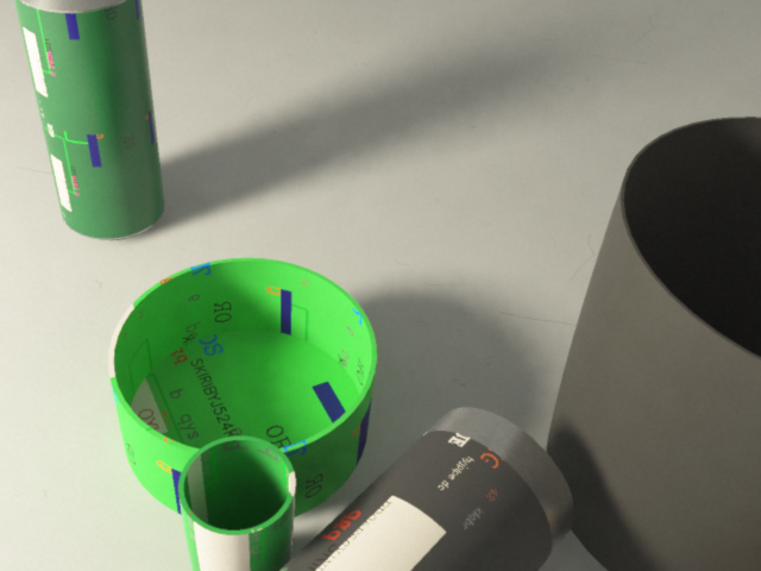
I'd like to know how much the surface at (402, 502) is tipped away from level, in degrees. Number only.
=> 20
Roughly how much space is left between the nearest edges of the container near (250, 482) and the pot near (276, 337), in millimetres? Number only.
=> 4
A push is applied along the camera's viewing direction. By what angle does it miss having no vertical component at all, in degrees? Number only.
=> 44
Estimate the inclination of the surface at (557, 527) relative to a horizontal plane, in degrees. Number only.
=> 70
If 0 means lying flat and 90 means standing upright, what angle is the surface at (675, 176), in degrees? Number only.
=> 90
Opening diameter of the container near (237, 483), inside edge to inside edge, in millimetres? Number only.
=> 34
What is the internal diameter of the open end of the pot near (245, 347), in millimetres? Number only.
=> 101
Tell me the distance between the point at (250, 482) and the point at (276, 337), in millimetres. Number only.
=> 112
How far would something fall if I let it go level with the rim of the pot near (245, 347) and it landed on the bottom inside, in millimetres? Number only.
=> 44
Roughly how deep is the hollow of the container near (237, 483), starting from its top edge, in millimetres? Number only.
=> 61
